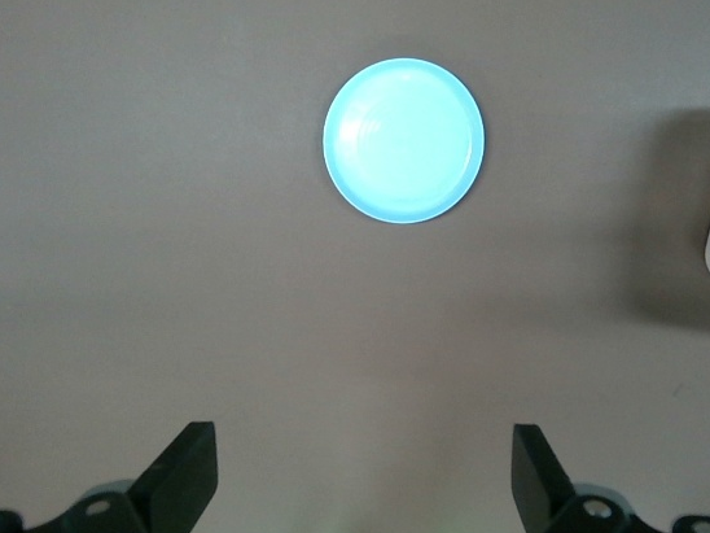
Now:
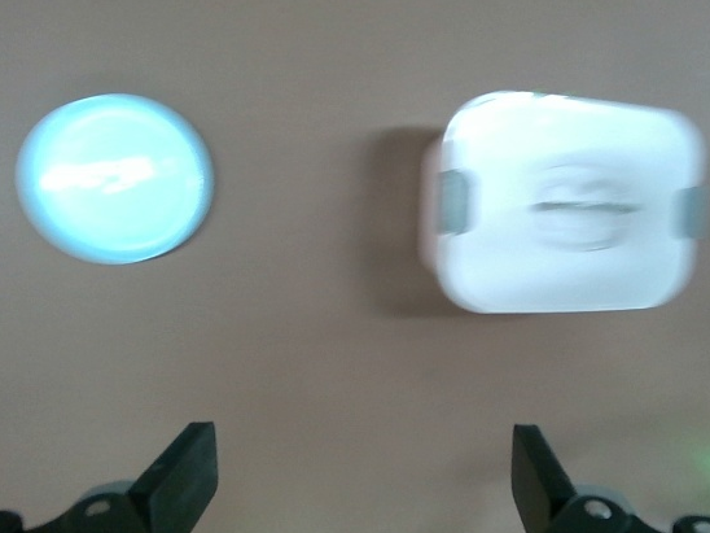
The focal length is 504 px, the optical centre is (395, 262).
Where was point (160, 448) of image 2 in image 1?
[393, 403]
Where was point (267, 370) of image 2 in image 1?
[506, 351]
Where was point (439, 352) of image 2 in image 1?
[699, 371]
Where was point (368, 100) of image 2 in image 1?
[673, 74]
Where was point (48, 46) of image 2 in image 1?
[359, 7]
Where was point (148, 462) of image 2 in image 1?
[381, 413]
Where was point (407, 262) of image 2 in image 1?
[682, 265]
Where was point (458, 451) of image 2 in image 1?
[697, 487]
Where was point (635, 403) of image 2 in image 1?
out of view
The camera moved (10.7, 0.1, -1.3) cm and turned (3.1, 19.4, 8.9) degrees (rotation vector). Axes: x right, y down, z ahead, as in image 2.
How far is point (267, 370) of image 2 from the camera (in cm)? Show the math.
Match in image 1: (506, 351)
Lens distortion: small
With the camera's turn undone = (506, 351) rotated by (-3.1, -19.4, -8.9) degrees = (349, 373)
Shift in x = 349 - 267 = 82 px
Pixels from centre = 349 - 395 = -46 px
Depth = (focal length × move right - pixels from centre × move ahead) / shift = (504 × 10.7 - (-46) × (-1.3)) / 82 = (5392.8 - 59.8) / 82 = 5333 / 82 = 65.0 cm
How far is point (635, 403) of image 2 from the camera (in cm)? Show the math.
Match in image 1: out of view, so can't triangulate
Depth ≈ 81.8 cm
